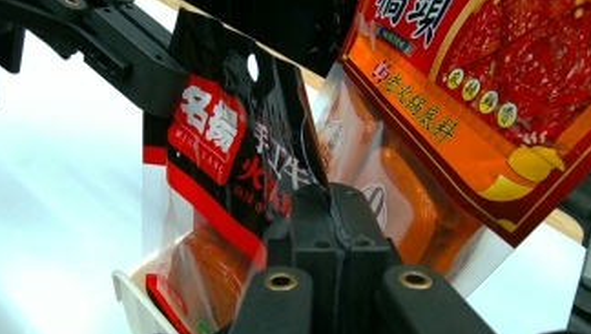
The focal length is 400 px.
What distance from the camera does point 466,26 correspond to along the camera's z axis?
0.556 feet

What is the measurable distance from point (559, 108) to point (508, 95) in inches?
0.80

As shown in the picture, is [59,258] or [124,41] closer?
[124,41]

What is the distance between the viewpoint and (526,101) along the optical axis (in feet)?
0.441

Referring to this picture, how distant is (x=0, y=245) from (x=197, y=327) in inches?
7.58

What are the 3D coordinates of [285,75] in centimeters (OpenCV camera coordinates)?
(-0.2, -2.2, 9.9)

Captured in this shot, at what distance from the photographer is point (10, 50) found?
16.9cm

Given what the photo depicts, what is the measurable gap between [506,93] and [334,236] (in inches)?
3.91

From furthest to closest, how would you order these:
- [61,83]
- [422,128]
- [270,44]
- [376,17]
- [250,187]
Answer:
[270,44] → [61,83] → [376,17] → [422,128] → [250,187]

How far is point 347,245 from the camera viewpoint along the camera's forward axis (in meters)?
0.078

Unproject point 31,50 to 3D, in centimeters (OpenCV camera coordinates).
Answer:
(-31.4, -13.9, 47.3)

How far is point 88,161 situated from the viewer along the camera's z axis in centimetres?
35.1

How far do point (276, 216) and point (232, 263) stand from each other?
0.124 ft

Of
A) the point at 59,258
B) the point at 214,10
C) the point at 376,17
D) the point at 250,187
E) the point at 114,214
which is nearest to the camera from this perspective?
the point at 250,187

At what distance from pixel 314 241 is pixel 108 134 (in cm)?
36.1

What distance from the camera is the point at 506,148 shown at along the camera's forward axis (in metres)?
0.137

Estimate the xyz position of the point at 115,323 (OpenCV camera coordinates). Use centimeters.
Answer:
(-11.4, 10.0, 24.5)

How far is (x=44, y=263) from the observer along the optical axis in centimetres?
26.7

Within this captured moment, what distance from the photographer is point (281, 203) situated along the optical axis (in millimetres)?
110

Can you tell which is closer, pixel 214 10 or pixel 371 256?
pixel 371 256

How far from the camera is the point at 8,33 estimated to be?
16.3 centimetres

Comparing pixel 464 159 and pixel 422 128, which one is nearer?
pixel 464 159
